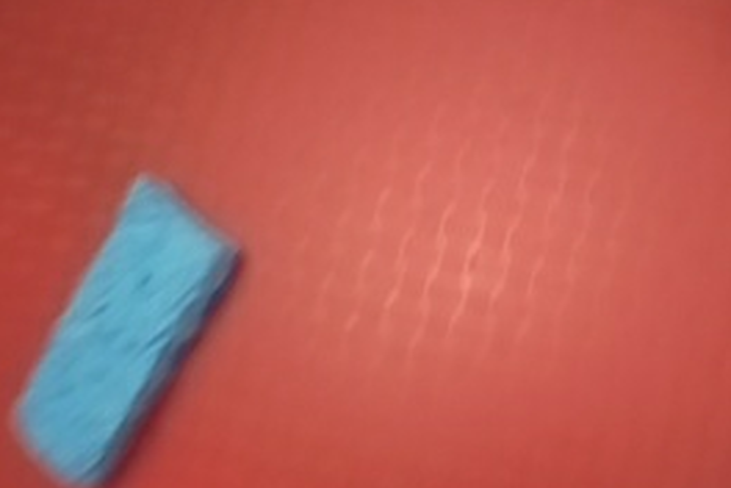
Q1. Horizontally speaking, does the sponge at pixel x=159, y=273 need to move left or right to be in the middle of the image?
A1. Right

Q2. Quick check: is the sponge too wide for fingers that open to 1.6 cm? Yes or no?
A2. Yes

